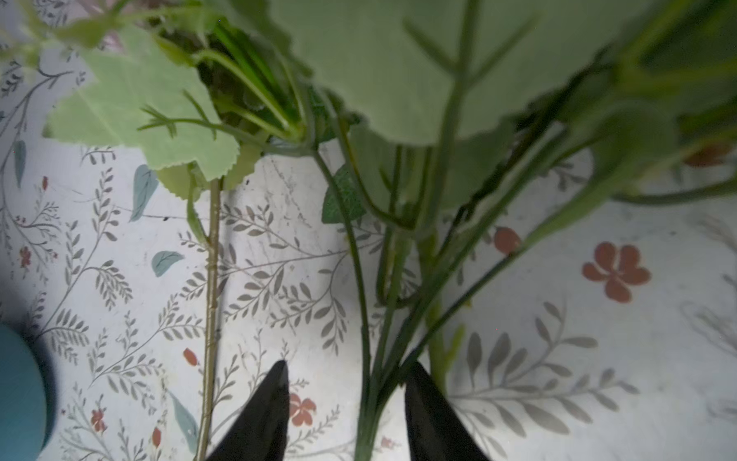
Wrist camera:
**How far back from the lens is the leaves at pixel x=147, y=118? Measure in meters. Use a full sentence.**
From the viewpoint of this photo, the leaves at pixel x=147, y=118 is 0.083 m away.

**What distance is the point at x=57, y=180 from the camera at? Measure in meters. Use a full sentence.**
From the lens, the point at x=57, y=180 is about 0.160 m away.

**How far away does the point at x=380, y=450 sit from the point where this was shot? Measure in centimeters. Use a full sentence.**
From the viewpoint of this photo, the point at x=380, y=450 is 11.6 cm away.

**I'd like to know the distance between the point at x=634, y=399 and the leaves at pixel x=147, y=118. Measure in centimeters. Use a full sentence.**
In the real scene, the point at x=634, y=399 and the leaves at pixel x=147, y=118 are separated by 17.4 cm, point to point.

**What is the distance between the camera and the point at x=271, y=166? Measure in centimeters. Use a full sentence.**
The point at x=271, y=166 has a depth from the camera of 12.2 cm.

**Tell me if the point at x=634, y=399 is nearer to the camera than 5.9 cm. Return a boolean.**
False

